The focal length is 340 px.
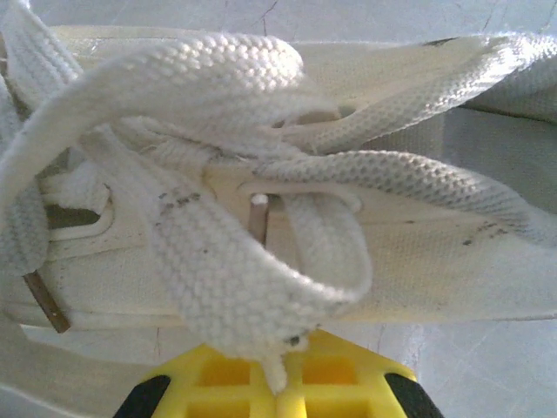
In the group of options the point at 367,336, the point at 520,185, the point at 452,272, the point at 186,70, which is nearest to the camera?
the point at 186,70

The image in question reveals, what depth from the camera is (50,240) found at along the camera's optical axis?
0.286 ft

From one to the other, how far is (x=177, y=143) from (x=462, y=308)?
0.074 m

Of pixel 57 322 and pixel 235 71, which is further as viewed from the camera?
pixel 57 322

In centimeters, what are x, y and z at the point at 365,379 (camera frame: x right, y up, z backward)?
(1.7, -3.1, -6.2)

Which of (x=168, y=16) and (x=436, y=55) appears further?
(x=168, y=16)

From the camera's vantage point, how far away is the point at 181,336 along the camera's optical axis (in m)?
0.131

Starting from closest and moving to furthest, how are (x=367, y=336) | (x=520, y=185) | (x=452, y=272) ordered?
(x=452, y=272), (x=520, y=185), (x=367, y=336)

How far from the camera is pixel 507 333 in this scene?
0.457 feet

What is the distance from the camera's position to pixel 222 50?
5.5cm

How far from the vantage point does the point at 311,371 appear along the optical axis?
0.072 metres

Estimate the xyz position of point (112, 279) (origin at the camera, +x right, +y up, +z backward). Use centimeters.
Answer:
(-4.2, -1.8, -8.9)

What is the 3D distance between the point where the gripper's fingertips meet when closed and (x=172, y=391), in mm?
38

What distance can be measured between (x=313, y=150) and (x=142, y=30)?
7.9cm

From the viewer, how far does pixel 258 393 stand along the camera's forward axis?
59 mm

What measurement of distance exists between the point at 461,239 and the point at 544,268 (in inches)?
0.83

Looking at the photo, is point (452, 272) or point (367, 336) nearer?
point (452, 272)

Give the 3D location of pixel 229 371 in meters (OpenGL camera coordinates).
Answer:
(-0.009, -0.034, -0.072)

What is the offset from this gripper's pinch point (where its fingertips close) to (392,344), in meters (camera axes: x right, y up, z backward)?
(0.047, -0.019, -0.043)

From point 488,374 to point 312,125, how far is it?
13.6cm

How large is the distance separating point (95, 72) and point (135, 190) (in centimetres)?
1.9

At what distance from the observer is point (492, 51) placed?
0.208 feet

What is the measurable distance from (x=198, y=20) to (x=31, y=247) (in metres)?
0.117

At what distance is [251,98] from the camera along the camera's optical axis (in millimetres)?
57

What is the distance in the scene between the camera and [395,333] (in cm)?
13.7

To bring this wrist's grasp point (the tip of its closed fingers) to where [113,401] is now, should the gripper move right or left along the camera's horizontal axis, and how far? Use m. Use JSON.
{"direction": "left", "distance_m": 0.045}

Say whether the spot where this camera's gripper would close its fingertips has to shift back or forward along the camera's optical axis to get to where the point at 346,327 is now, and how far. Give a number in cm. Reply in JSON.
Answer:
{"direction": "forward", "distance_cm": 4.3}
